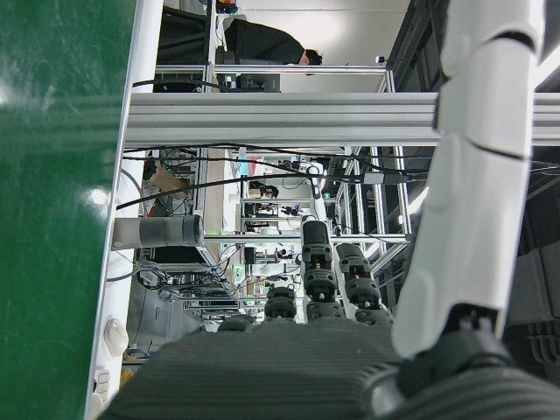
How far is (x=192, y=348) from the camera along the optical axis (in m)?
0.10

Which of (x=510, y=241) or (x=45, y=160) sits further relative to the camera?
(x=45, y=160)

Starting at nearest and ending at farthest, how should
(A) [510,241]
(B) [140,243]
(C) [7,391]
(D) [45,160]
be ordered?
(A) [510,241], (C) [7,391], (D) [45,160], (B) [140,243]

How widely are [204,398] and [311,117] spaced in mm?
438

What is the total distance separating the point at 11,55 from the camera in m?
0.17

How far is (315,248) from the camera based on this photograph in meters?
0.24

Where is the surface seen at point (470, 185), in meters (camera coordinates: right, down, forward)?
(0.037, -0.005, 0.079)

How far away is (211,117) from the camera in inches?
19.27

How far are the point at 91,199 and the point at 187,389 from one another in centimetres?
20.8

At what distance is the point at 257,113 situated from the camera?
492mm

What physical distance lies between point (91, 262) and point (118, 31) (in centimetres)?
17.8

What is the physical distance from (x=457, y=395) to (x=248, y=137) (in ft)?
1.44

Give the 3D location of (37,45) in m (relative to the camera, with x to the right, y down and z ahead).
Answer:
(-0.118, -0.081, 0.194)

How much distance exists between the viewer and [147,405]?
84 mm

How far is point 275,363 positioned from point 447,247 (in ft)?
0.15

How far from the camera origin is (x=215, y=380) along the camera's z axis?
89mm

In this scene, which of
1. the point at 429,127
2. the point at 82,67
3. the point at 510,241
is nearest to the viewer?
the point at 510,241

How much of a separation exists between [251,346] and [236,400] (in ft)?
0.06

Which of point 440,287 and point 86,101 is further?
point 86,101

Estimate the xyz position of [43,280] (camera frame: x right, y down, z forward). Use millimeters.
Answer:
(-119, 34, 203)

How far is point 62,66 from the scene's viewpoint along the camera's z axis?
22.1cm

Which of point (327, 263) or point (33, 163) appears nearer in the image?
point (33, 163)

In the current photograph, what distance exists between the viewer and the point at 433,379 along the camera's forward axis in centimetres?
7.9
